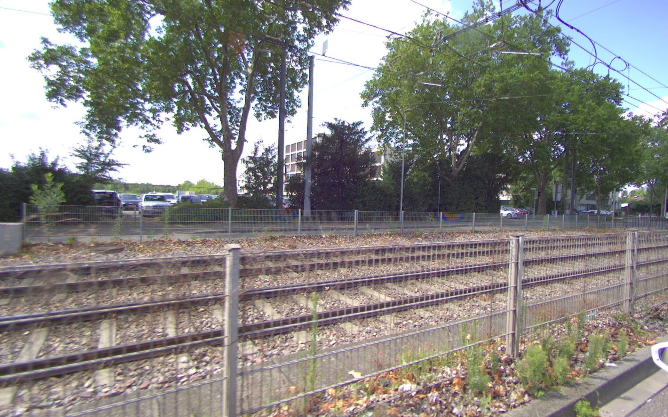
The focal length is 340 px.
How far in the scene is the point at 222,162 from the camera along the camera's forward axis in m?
21.0

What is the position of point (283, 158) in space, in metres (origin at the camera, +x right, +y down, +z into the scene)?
(-3.49, -3.33, 22.67)

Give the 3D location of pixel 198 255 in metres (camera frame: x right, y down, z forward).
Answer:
(-3.77, 1.16, 9.31)

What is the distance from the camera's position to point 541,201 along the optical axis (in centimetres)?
4107

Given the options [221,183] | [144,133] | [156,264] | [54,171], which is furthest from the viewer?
[221,183]

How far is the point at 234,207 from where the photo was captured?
21.1 m

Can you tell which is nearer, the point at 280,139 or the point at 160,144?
the point at 160,144

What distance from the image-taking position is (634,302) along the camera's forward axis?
16.5 feet

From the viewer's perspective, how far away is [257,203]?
862 inches

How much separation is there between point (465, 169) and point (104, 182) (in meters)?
30.3

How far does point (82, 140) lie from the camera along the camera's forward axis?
16924 mm

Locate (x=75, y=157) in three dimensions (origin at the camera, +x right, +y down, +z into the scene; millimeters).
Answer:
(-12841, -2516, 16858)

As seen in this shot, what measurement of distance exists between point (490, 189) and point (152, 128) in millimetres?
30171

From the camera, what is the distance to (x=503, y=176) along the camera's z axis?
36.8m

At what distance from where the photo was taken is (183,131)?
2738 cm

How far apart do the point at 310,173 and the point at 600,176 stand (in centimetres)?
4650

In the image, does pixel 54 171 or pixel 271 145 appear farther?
pixel 271 145

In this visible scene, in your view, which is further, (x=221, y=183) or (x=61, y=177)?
(x=221, y=183)

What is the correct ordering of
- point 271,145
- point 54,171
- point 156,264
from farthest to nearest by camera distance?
point 271,145 → point 54,171 → point 156,264

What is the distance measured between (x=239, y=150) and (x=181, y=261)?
14657mm

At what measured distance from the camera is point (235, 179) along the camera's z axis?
21334mm

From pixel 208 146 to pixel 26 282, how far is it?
17426 millimetres

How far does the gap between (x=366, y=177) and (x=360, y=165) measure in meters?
2.36
